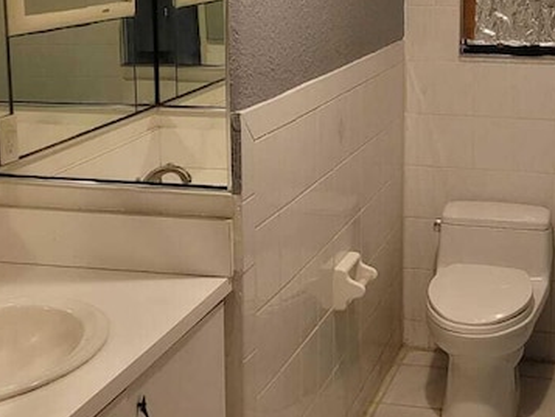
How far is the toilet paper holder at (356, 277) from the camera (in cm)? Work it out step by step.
Edges: (344, 252), (344, 310)
True size ≈ 16.5 cm
Size in pixels = 310 - 252 = 58 px
Focal length ≈ 1010 px
Depth = focal length × true size / size in pixels = 1010 × 16.5 / 58 = 287.3 cm
